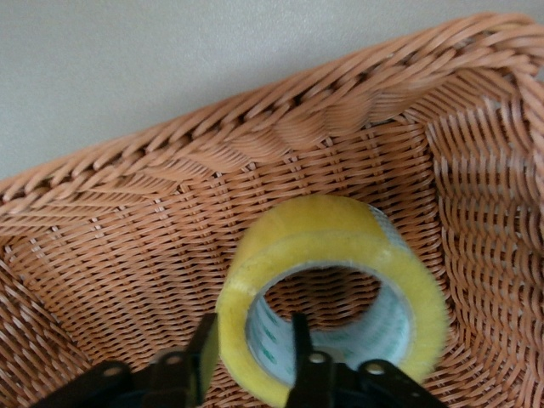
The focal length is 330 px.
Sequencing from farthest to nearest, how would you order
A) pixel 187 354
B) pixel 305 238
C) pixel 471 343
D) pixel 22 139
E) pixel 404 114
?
pixel 471 343 → pixel 22 139 → pixel 404 114 → pixel 305 238 → pixel 187 354

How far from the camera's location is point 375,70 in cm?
11.2

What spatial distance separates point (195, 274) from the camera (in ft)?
0.712

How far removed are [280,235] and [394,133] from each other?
82 mm

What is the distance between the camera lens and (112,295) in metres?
0.227

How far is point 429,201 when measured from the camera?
0.620 feet

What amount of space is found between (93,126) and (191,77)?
0.209 ft

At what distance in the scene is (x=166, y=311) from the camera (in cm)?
23.2

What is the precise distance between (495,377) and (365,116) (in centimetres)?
18.4

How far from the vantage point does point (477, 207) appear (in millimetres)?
164

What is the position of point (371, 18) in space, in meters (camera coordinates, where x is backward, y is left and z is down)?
(-0.154, -0.045, -0.089)

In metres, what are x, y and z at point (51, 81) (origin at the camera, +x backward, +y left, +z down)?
(-0.174, 0.119, -0.067)

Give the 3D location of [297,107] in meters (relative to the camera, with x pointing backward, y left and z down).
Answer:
(-0.118, -0.008, -0.036)

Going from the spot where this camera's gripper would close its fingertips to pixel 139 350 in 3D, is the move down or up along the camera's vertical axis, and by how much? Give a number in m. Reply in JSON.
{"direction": "down", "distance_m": 0.046}

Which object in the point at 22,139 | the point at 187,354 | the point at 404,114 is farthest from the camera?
the point at 22,139

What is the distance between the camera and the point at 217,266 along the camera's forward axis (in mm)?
214

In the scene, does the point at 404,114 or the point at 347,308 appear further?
the point at 347,308

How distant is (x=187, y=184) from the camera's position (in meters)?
0.188

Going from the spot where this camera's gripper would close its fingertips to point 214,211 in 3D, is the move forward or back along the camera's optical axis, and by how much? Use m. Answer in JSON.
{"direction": "forward", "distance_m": 0.032}

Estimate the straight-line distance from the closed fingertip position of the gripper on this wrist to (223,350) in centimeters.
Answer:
1.8

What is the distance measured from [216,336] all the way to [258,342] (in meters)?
0.031

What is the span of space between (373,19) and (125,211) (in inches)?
6.72

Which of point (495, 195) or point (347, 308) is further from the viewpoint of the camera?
point (347, 308)

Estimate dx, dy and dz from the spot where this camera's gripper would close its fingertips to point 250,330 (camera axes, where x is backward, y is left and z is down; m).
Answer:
(-0.005, 0.002, 0.001)

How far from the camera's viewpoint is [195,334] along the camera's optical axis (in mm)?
140

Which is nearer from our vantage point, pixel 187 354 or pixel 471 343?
pixel 187 354

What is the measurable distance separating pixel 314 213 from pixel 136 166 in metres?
0.083
